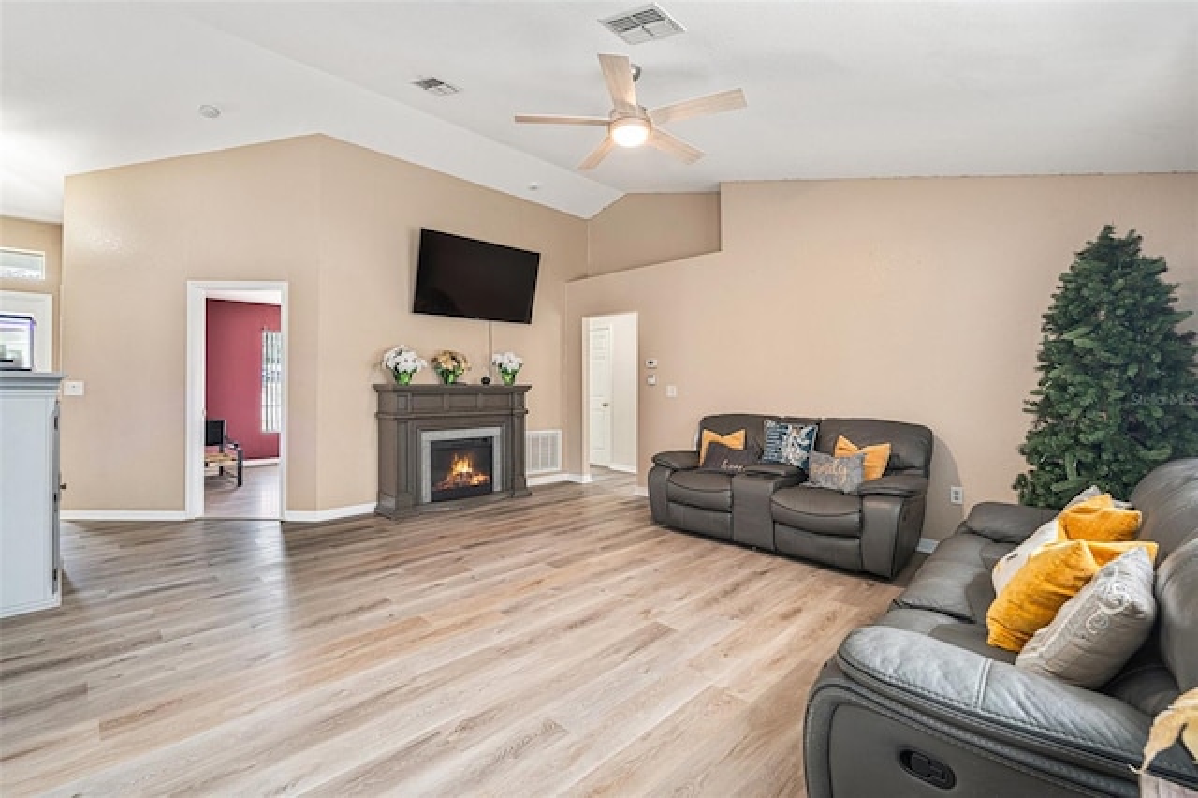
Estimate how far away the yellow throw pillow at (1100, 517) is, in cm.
213.5
